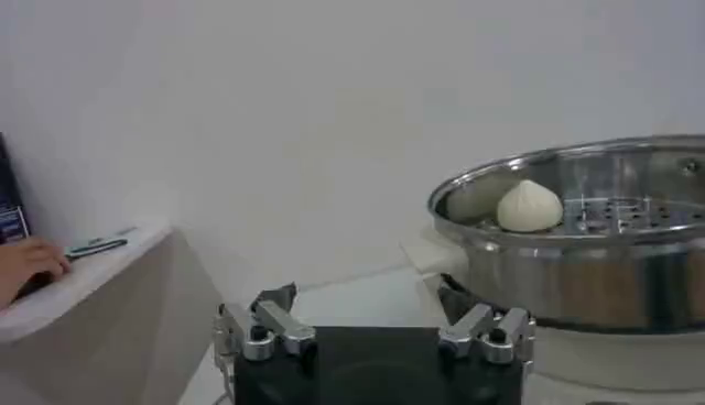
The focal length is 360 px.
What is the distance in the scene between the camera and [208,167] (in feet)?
2.380

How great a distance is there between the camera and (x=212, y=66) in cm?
67.5

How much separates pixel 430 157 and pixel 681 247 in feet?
1.682

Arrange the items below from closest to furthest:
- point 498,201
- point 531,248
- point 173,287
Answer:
point 531,248 < point 498,201 < point 173,287

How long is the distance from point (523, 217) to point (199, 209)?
60.8 centimetres

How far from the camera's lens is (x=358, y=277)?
76.8cm

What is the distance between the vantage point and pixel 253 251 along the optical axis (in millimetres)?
772

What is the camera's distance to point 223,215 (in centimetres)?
75.1

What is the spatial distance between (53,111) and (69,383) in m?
0.645

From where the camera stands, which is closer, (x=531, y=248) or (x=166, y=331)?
(x=531, y=248)

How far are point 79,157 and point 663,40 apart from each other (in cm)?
112.8

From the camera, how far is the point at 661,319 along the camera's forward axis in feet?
0.746

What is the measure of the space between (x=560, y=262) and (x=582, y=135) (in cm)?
57.1

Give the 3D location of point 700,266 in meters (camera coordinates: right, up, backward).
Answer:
(0.207, -0.038, -0.215)

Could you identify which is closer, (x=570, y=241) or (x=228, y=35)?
(x=570, y=241)

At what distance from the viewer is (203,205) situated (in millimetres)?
746

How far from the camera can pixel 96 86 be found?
0.688 meters

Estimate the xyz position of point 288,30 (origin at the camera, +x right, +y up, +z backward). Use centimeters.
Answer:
(-11.3, 31.3, -65.5)

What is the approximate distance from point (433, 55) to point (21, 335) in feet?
2.349

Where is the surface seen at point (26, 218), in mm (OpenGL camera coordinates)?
(-672, -32, -750)

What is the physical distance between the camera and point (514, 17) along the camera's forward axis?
643 mm

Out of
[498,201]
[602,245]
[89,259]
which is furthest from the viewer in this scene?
[89,259]

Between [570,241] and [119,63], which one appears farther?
[119,63]
